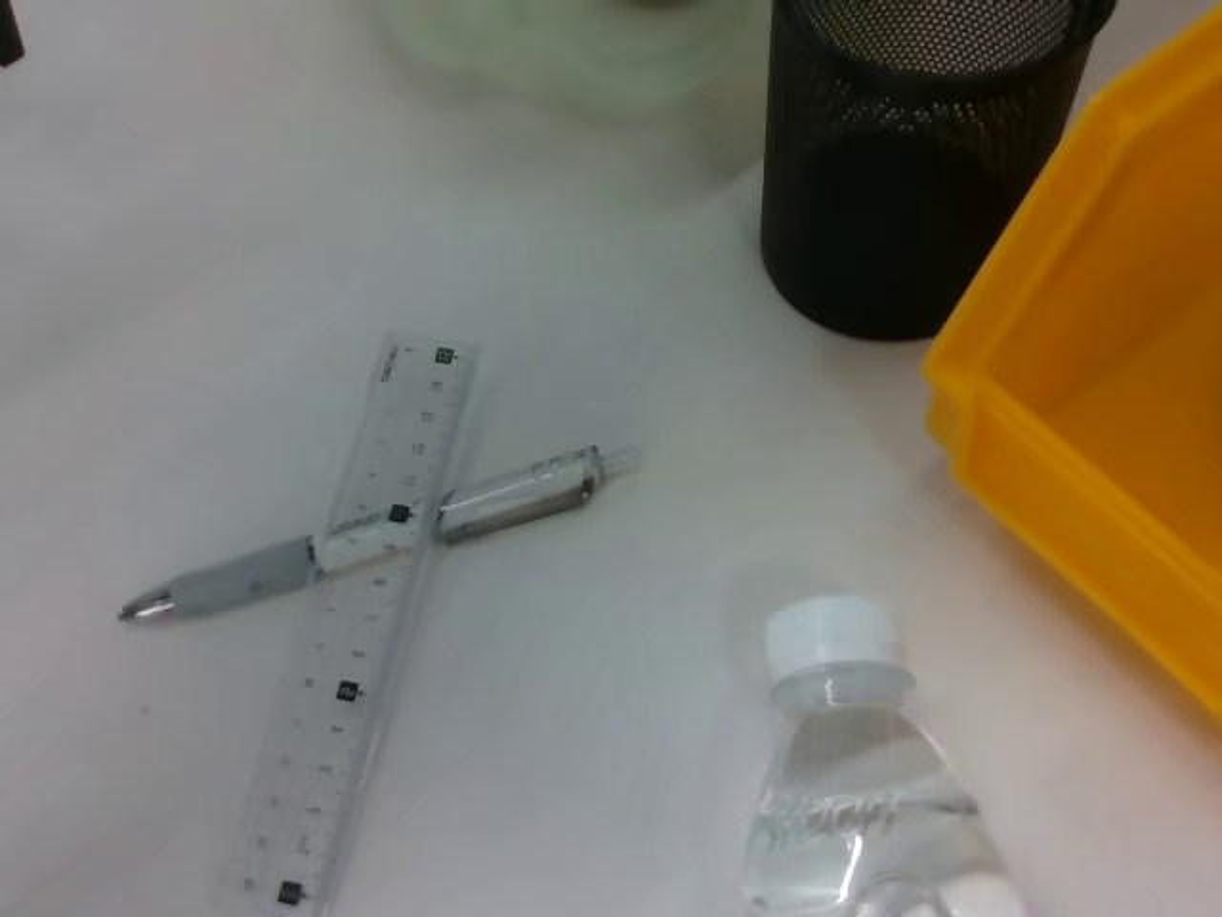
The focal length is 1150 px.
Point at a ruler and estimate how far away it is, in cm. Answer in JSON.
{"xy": [340, 677], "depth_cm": 31.2}
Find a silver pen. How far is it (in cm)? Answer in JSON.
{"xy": [558, 486], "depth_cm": 32.7}
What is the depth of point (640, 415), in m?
0.34
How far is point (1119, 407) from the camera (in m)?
0.33
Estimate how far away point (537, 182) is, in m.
0.39
